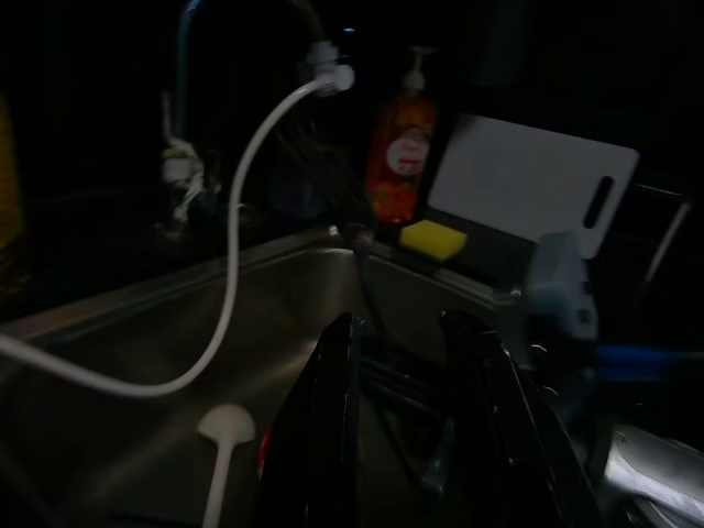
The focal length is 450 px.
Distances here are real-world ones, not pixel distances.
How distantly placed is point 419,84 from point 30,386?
60.7 cm

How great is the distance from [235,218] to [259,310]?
13.7 cm

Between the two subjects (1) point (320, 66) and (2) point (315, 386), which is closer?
(2) point (315, 386)

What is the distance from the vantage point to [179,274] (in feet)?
1.642

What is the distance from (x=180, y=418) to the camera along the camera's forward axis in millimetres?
517

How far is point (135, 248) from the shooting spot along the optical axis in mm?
496

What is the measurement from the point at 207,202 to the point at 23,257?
6.97 inches

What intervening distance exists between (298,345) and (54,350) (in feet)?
1.139

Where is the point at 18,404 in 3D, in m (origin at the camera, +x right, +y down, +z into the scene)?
(-0.268, 0.112, 0.348)

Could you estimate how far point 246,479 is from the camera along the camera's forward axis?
49.9 cm

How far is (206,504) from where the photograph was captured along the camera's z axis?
1.531ft

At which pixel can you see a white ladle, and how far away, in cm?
(223, 440), 53.3 cm

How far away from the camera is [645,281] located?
70.8 cm

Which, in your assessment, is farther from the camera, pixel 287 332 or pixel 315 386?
pixel 287 332

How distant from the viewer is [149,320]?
18.40 inches

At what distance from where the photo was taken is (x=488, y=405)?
73 millimetres

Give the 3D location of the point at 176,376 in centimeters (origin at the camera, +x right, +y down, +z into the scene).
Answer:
(-21.0, 13.3, 51.5)

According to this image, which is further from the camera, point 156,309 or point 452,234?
point 452,234
